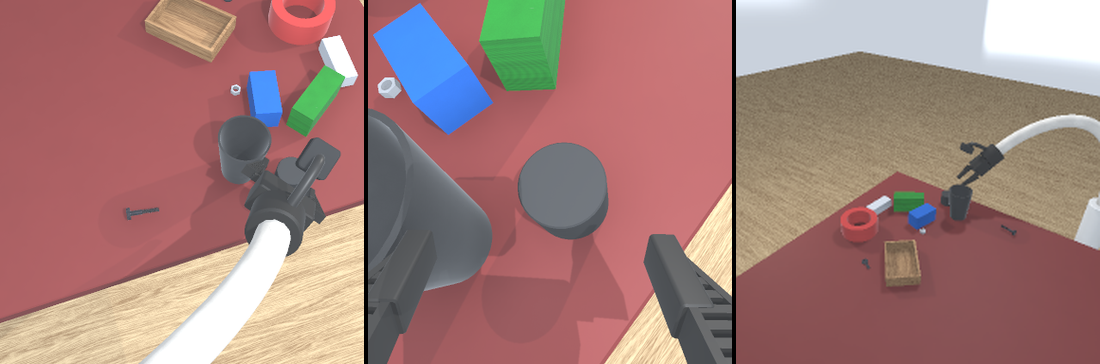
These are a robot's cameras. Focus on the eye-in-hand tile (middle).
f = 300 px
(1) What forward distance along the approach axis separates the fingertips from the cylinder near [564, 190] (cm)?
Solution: 5.7 centimeters.
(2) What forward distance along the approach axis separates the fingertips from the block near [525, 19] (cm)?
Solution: 13.4 centimeters.
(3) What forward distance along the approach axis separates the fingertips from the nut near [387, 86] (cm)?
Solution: 19.2 centimeters.
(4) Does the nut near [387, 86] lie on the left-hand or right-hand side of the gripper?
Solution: Left.
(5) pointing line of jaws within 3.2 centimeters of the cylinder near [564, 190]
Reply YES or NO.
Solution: YES.
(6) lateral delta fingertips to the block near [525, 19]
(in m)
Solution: 0.011 meters left.
